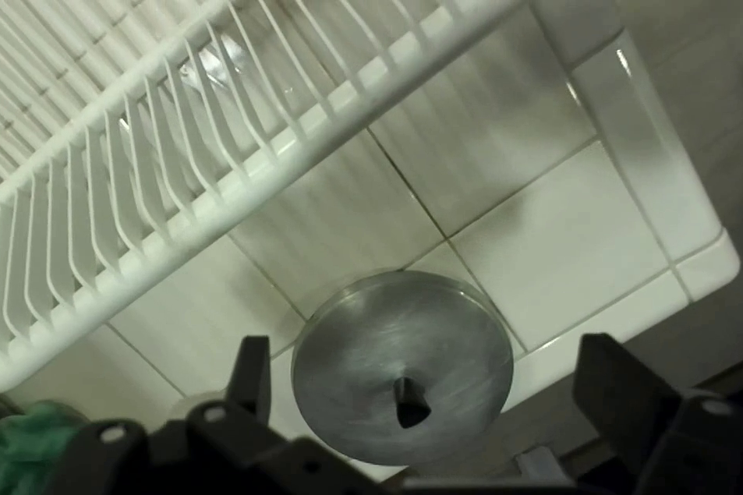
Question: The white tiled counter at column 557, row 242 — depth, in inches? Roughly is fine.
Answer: Approximately 15 in

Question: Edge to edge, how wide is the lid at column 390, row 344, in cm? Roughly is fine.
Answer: Approximately 15 cm

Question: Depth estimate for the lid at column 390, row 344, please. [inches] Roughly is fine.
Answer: Approximately 15 in

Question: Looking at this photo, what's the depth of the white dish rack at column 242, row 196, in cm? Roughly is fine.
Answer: Approximately 25 cm

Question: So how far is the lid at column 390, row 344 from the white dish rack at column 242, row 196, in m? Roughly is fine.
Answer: Approximately 0.17 m

